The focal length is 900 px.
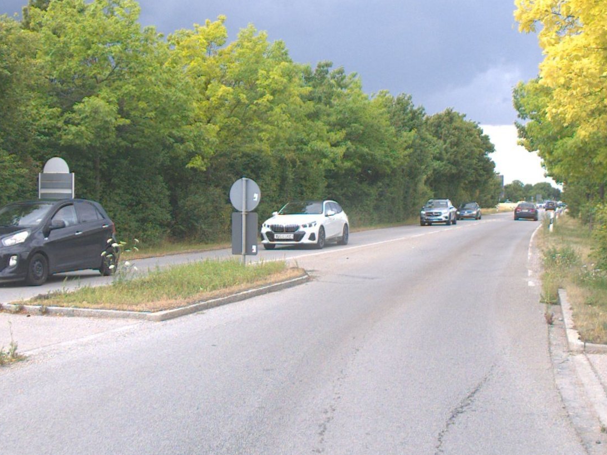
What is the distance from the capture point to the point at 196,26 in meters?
34.2

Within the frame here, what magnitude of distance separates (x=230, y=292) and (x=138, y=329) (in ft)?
11.2

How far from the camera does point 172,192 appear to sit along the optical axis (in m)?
33.9

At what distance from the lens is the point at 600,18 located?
10.0 m

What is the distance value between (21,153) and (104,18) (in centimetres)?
436

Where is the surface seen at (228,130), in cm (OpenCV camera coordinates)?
(-285, -349, 3391)

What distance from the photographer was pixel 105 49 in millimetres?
24443

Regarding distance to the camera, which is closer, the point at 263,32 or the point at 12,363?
the point at 12,363

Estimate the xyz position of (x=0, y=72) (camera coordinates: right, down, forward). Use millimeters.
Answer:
(-6452, -3162, 18730)

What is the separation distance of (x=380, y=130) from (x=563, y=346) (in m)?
43.6

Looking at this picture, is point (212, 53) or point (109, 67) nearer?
point (109, 67)

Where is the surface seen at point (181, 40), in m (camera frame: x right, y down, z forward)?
(-3.84, -5.60, 27.94)

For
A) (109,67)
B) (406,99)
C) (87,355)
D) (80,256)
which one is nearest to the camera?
(87,355)

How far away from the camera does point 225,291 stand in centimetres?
1268

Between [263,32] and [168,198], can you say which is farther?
[263,32]

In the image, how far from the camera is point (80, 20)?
2641cm

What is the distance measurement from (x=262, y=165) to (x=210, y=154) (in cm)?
613

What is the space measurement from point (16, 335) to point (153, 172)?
25.4m

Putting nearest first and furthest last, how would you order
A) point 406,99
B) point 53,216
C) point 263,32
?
point 53,216 → point 263,32 → point 406,99

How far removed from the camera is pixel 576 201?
206 ft

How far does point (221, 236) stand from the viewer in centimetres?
3309

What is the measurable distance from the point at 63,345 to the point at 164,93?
58.8ft

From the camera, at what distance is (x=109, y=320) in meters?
10.1
